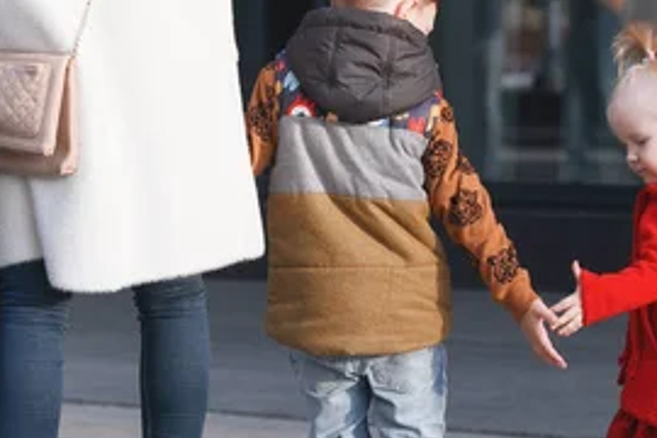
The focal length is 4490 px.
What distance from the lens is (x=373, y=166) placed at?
8193 mm

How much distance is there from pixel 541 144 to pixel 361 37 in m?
11.3

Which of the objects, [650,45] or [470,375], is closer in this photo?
[650,45]

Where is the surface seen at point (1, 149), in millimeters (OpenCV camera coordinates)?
(-556, -118, 7631)

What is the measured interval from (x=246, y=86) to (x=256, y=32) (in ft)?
1.17

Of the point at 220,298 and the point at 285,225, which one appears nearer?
the point at 285,225

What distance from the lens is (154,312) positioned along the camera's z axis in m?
7.99

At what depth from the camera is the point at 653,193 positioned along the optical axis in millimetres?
8565

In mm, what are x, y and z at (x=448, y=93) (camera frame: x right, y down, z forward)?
(525, -546, 19545)

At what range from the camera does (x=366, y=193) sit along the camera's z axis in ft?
26.9

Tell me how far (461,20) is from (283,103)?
453 inches

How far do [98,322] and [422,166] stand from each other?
913 centimetres

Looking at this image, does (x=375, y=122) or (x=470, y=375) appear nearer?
(x=375, y=122)

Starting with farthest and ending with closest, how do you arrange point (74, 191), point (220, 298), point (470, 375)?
1. point (220, 298)
2. point (470, 375)
3. point (74, 191)

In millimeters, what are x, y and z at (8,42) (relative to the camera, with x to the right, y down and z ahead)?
(-539, -297, 7575)

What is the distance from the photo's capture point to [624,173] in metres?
18.9

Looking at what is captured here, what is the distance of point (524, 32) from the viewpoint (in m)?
19.7

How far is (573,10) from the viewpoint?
19565 millimetres

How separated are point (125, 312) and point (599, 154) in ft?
7.99

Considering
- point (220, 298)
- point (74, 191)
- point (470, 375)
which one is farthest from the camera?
point (220, 298)

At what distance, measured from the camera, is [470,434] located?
1244cm

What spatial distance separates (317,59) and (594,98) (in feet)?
37.0

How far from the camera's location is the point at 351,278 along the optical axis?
817cm
